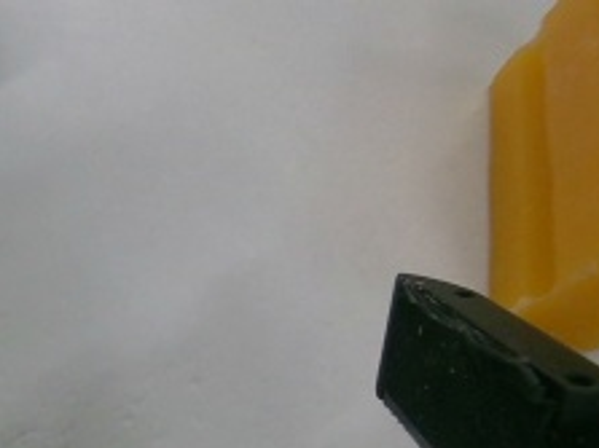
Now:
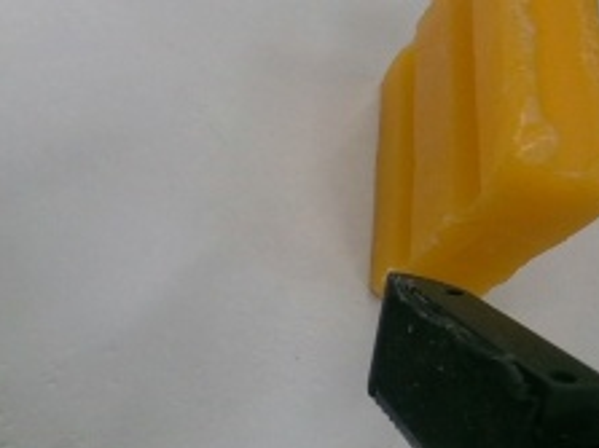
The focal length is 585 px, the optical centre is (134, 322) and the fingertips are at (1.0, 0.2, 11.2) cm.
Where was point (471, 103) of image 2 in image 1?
out of view
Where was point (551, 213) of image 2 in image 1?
out of view
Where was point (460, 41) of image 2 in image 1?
out of view
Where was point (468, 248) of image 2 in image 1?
out of view
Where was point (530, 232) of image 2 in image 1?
out of view
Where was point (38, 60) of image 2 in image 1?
[108, 51]
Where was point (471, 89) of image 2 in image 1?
out of view
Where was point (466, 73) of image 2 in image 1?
out of view
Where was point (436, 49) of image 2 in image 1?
[579, 44]
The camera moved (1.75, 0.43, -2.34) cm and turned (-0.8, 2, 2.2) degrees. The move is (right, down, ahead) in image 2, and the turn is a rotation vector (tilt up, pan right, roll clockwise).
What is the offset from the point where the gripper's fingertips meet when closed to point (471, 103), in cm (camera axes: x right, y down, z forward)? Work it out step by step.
Match in image 1: out of view, so can't triangulate
Depth by eye ≈ 15.9 cm
Right of the camera = (x − centre x) × depth ÷ focal length = (471 − 134) × 15.9 ÷ 585 = 9.2 cm
Down from the camera = (y − centre y) × depth ÷ focal length = (103 − 322) × 15.9 ÷ 585 = -6.0 cm
Offset = (right, down, depth) − fingertips = (9.2, -6.0, 15.9) − (1.0, 0.2, 11.2) = (8.2, -6.2, 4.7) cm
Between the fingers? no
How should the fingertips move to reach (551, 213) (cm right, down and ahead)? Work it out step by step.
Match in image 1: out of view, so can't triangulate
Depth by eye ≈ 13.7 cm
Right of the camera = (x − centre x) × depth ÷ focal length = (551 − 134) × 13.7 ÷ 585 = 9.8 cm
Down from the camera = (y − centre y) × depth ÷ focal length = (213 − 322) × 13.7 ÷ 585 = -2.6 cm
Offset = (right, down, depth) − fingertips = (9.8, -2.6, 13.7) − (1.0, 0.2, 11.2) = (8.8, -2.8, 2.5) cm
Between the fingers? no
